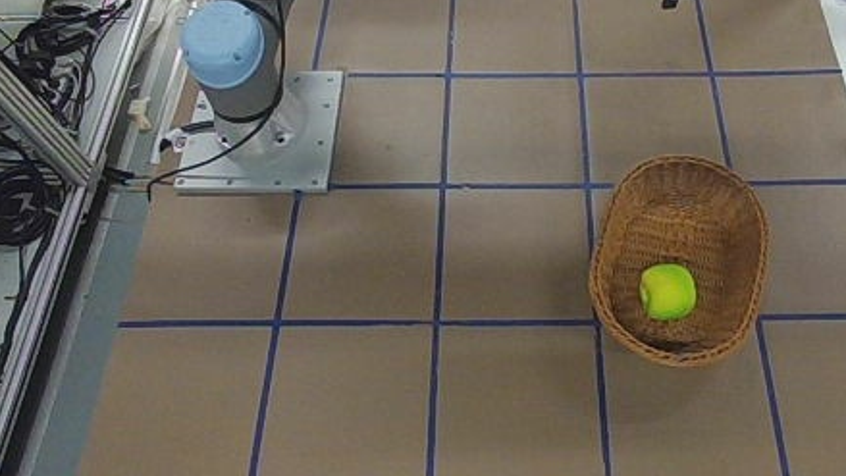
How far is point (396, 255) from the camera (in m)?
1.120
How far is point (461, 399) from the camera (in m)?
1.007
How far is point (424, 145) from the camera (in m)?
1.224
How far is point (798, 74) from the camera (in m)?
1.299
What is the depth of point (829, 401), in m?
1.001
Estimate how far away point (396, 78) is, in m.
1.299
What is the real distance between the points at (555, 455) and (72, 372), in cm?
150.5
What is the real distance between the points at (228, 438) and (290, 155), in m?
0.466
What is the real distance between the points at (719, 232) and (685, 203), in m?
0.073
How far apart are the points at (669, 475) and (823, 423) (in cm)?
23.2
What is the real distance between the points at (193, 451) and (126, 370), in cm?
16.6
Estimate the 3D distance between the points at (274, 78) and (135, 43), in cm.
145.2
